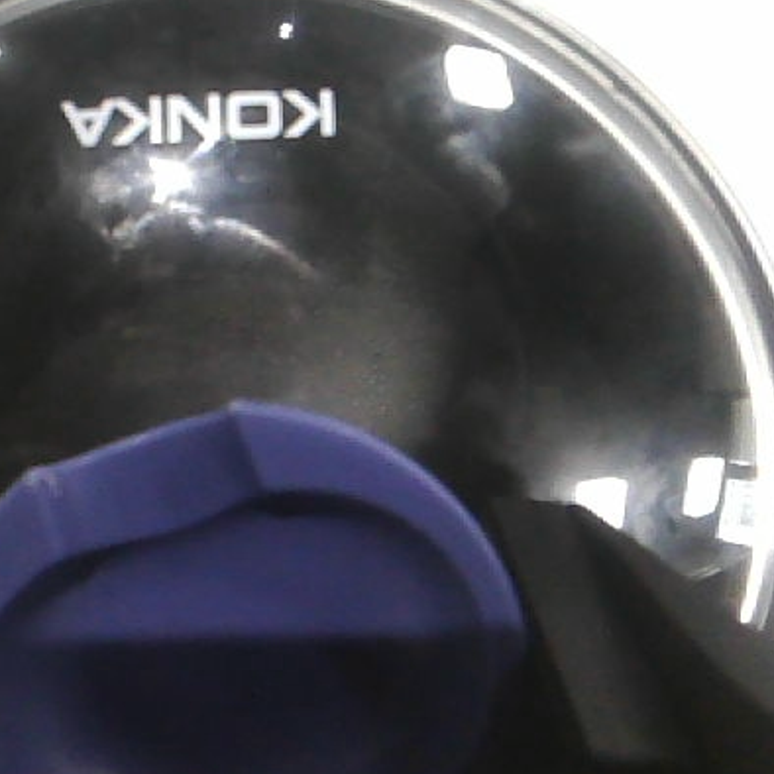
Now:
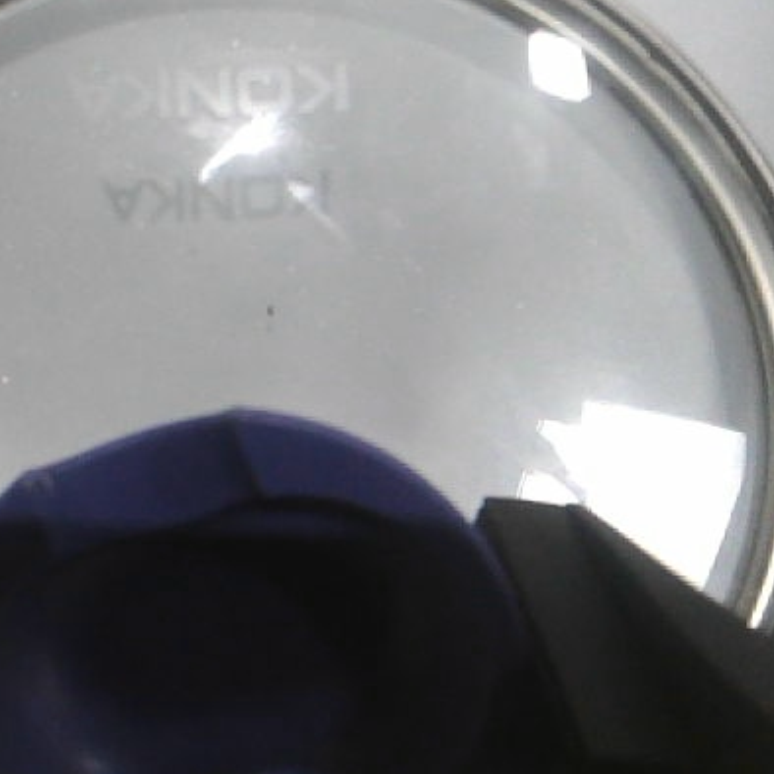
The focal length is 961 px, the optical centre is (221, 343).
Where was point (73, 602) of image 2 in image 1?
moved
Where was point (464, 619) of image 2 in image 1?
moved
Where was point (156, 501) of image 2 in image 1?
moved
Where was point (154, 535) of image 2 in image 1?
moved
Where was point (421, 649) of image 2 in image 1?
moved
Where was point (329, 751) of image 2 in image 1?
moved
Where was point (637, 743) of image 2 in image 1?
on the gripper
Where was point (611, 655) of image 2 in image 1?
on the gripper
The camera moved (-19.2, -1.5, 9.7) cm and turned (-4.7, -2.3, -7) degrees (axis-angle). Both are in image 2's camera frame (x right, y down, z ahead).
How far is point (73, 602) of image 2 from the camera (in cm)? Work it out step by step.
Match in image 1: it moved, so can't triangulate
Depth by eye ~ 9.2 cm
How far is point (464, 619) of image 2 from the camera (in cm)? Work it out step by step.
Match in image 1: it moved, so can't triangulate
Depth by eye ~ 9.2 cm
